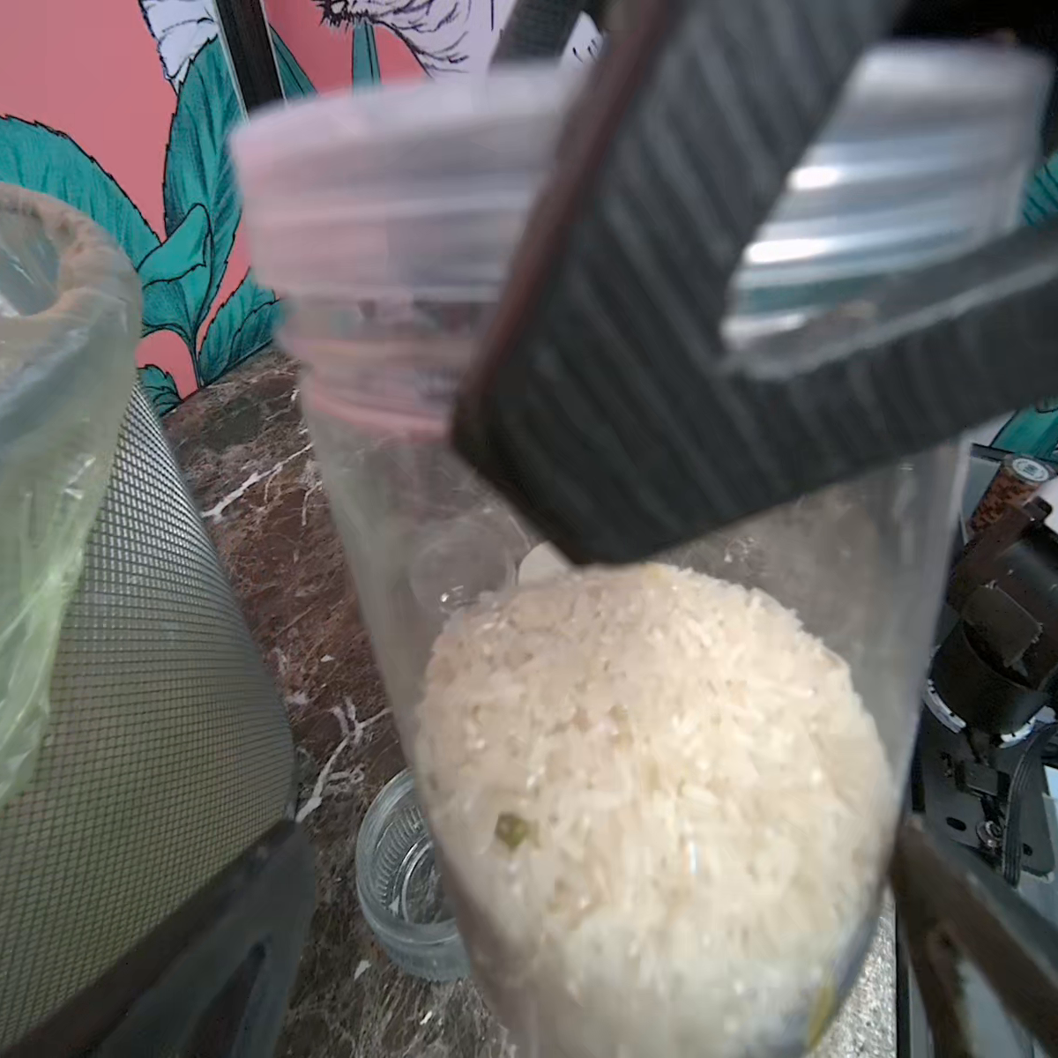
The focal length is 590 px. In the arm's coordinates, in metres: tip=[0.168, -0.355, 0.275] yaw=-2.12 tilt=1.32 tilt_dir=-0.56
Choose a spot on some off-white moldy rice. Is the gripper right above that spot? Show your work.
Off-white moldy rice: at (643, 760)
Spot straight below the gripper: (596, 848)
Gap right in the image ≈ 0.006 m
Gap up in the image ≈ 0.003 m
Image right, in the arm's axes = (cos(yaw), sin(yaw)) = (cos(-2.12), sin(-2.12)) = (-0.522, -0.853)
Image up, in the arm's axes = (-sin(yaw), cos(yaw)) = (0.853, -0.522)
Move = gap right × image right + gap up × image up = 0.006 × (-0.522, -0.853) + 0.003 × (0.853, -0.522) = (-0.001, -0.007) m
Goal = tip + move = (0.168, -0.355) + (-0.001, -0.007) = (0.167, -0.362) m
Distance to move = √((-0.001)² + (-0.007)²) = 0.007 m
Lined up (within 0.02 m)? 0.007 < 0.02, so yes
